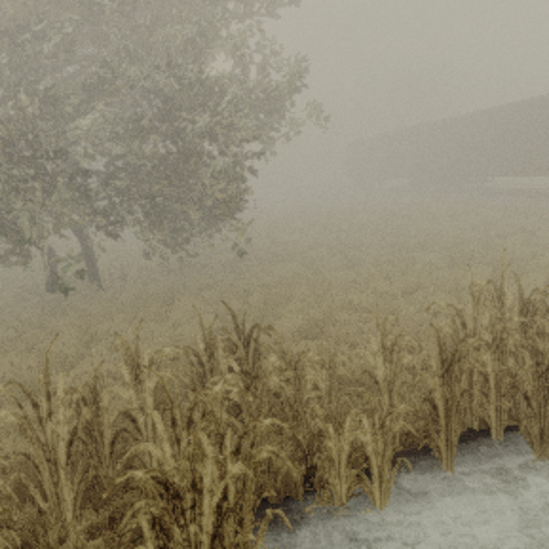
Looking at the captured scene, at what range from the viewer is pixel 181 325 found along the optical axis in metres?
13.7

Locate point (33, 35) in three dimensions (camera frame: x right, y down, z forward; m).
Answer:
(-5.94, -5.91, 14.96)

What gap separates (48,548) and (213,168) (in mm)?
10876

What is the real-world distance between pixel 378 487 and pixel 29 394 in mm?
3630

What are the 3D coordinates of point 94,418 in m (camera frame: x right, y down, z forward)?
(-1.89, 1.51, 6.42)

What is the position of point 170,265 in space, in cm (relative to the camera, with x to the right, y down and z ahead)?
(-368, -35, 2148)

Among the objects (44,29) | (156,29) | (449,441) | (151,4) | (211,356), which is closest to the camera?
(449,441)

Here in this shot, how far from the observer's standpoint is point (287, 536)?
6113mm

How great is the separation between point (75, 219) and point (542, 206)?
21568 mm

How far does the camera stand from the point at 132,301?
16588mm

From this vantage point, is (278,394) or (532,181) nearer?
(278,394)

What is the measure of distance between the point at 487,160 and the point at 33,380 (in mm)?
29541

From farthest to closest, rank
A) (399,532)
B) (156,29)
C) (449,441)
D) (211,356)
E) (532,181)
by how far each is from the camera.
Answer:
(532,181), (156,29), (211,356), (449,441), (399,532)

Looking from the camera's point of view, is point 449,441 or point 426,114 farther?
point 426,114

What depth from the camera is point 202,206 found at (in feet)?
59.5

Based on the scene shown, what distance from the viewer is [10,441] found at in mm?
7726

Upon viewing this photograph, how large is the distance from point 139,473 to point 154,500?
12.3 inches

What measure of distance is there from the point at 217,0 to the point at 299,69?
12.1ft

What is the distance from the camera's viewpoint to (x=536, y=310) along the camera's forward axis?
7390 millimetres

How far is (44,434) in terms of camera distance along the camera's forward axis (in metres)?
6.12

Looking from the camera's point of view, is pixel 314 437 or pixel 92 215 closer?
pixel 314 437

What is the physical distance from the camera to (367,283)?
1505 centimetres
